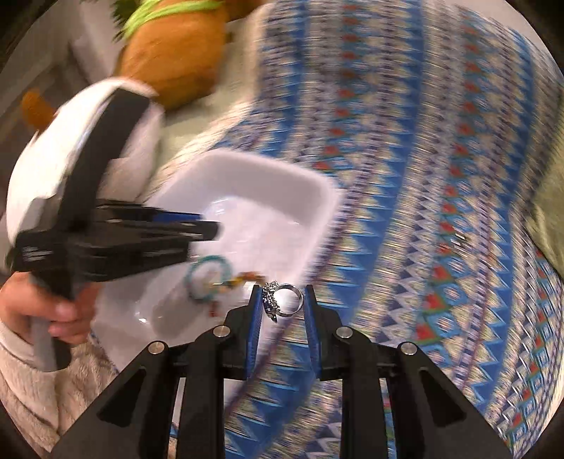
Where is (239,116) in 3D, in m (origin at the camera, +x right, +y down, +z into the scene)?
(-0.081, -0.231, 0.375)

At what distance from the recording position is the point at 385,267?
22.1 centimetres

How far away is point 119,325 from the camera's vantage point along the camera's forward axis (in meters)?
0.21

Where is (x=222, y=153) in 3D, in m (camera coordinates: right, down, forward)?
(-0.080, -0.112, 0.277)

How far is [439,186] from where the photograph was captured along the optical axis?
26.0cm

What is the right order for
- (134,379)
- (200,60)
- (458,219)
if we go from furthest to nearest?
(200,60) → (458,219) → (134,379)

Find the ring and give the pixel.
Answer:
(286, 300)

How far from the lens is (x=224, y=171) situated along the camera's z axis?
28.9cm

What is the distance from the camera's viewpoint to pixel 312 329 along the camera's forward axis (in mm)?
83

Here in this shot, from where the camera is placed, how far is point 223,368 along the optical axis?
0.06 metres

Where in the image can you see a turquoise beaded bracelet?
[208, 275]

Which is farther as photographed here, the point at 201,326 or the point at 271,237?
the point at 271,237

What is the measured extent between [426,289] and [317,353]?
19.1 cm

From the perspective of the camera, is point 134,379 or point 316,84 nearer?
point 134,379

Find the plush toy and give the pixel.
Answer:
(176, 60)

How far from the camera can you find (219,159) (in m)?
0.28

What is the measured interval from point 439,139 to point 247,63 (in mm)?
397

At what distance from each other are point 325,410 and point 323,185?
8.86 inches

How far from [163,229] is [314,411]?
198mm

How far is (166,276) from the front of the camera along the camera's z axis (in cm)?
25.3
